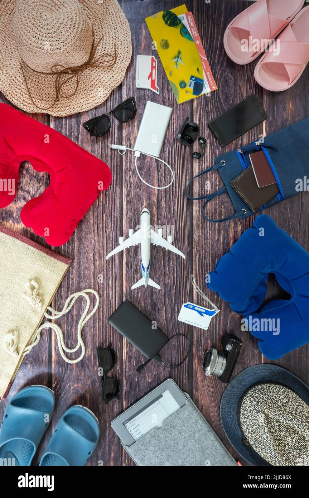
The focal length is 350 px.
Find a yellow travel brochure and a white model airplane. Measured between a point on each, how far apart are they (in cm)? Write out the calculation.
Yellow travel brochure: at (181, 53), depth ≈ 88.7 cm
White model airplane: at (145, 247), depth ≈ 83.1 cm
Gap in the image plane ≈ 50.6 cm
Depth gap = 88.7 − 83.1 = 5.6 cm
Straight-line distance = √(gap in the image plane² + depth gap²) = √(50.6² + 5.6²) = 50.9 cm
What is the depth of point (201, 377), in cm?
90.5
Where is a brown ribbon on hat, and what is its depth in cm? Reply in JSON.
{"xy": [72, 73], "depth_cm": 83.7}
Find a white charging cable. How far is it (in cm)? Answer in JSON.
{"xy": [136, 157], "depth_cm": 89.2}
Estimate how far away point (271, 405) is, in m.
0.834
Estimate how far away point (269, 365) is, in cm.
90.1
